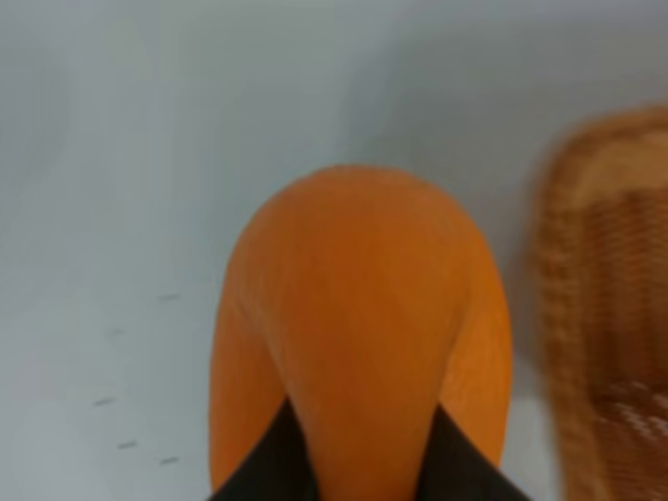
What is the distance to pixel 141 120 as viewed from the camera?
32.5 cm

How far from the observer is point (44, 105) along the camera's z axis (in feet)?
1.05

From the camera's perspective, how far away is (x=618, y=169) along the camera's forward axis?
303 millimetres

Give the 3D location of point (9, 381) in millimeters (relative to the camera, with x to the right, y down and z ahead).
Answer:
(-174, 67, 336)

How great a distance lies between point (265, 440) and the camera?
0.299ft

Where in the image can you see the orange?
(360, 334)

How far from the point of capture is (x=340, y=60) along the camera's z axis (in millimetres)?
329

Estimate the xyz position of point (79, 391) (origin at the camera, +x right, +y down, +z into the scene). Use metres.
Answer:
(-0.138, 0.073, 0.340)

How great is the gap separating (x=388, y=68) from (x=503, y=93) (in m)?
0.06

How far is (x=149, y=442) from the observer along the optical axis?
0.34 meters

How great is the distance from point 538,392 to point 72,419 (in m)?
0.26

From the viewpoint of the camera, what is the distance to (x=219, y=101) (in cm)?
32.7

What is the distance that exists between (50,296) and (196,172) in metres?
0.10

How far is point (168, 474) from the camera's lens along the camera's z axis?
0.35 m

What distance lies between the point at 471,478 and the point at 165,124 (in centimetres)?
28.2
